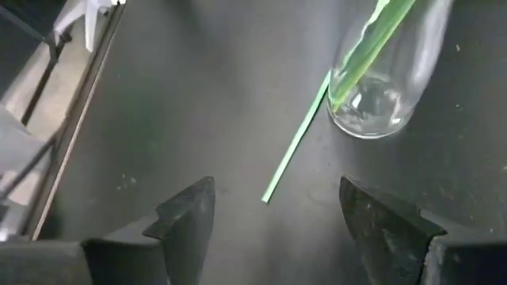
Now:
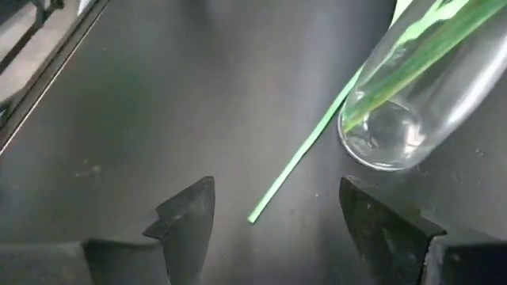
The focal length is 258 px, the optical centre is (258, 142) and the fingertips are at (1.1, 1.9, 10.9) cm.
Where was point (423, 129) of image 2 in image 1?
[403, 96]
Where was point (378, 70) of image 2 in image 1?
[353, 52]
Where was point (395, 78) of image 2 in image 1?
[365, 56]
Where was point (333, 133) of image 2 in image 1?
[325, 113]
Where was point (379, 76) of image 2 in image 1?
[353, 57]
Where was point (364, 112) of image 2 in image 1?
[346, 91]
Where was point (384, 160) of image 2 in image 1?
[375, 129]
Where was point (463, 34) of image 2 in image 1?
[402, 17]
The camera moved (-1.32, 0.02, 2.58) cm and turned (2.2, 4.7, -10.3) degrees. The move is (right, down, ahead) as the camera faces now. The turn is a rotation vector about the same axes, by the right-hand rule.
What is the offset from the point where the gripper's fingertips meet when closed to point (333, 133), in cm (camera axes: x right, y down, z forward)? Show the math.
In image 1: (325, 113)
Lens distortion: small
Corrected for the turn = (325, 113) rotated by (-2.2, -4.7, 10.3) degrees = (306, 134)
Disparity in x = 306 - 333 = -27 px
Pixels from centre = 306 - 258 = 48 px
Depth = (focal length * move right - pixels from centre * move ahead) / disparity = (258 * (-1.32) - 48 * 2.58) / (-27) = (-340.56 - 123.84) / (-27) = -464.4 / (-27) = 17.2 cm
Right of the camera = (x - centre x) * depth / focal length = (333 - 258) * 17.2 / 258 = 5.0 cm
Down from the camera = (y - centre y) * depth / focal length = (133 - 142) * 17.2 / 258 = -0.6 cm
Offset = (right, down, depth) - fingertips = (5.0, -0.6, 17.2) - (1.1, 1.9, 10.9) = (3.9, -2.5, 6.3) cm
Between the fingers? no
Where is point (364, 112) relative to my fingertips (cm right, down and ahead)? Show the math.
In image 1: (346, 91)
Lens distortion: small
Corrected for the turn = (346, 91) rotated by (-2.2, -4.7, 10.3) degrees = (329, 116)
Disparity in x = 329 - 364 = -35 px
Pixels from centre = 329 - 258 = 71 px
Depth = (focal length * move right - pixels from centre * move ahead) / disparity = (258 * (-1.32) - 71 * 2.58) / (-35) = (-340.56 - 183.18) / (-35) = -523.74 / (-35) = 15.0 cm
Right of the camera = (x - centre x) * depth / focal length = (364 - 258) * 15.0 / 258 = 6.2 cm
Down from the camera = (y - centre y) * depth / focal length = (112 - 142) * 15.0 / 258 = -1.7 cm
Offset = (right, down, depth) - fingertips = (6.2, -1.7, 15.0) - (1.1, 1.9, 10.9) = (5.1, -3.6, 4.1) cm
Between the fingers? no
